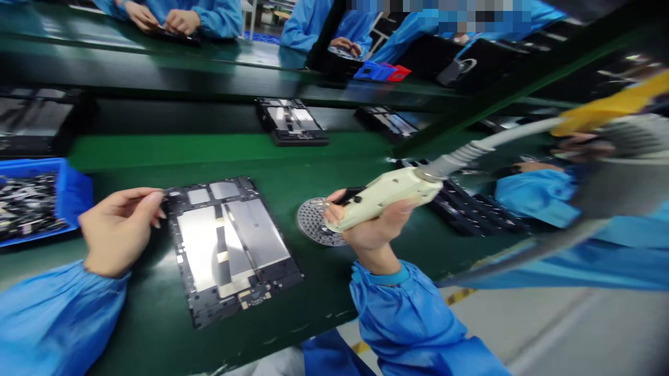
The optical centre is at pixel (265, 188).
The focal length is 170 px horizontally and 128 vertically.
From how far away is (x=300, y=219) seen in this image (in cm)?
30.1

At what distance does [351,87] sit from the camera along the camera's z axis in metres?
0.817

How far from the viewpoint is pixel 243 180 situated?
0.308 metres

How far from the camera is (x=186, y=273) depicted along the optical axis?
0.214 metres

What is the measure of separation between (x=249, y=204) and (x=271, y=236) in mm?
78

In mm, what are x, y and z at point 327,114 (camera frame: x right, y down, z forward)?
(231, -369, 620)

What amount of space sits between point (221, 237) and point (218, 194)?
0.091 meters

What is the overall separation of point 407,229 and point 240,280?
13.60 inches

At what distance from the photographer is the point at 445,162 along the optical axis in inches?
4.62

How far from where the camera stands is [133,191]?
204mm

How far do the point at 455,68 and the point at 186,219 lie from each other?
1773 millimetres

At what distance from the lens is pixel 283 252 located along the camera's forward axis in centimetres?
24.7

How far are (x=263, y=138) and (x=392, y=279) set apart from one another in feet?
1.425

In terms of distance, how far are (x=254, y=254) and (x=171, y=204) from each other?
6.45 inches

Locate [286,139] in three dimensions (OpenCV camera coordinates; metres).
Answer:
(0.051, -0.166, 0.423)

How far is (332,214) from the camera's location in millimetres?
215

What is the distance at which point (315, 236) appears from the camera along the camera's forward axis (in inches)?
11.36

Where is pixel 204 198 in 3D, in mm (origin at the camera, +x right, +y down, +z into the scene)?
(-104, 24, 277)
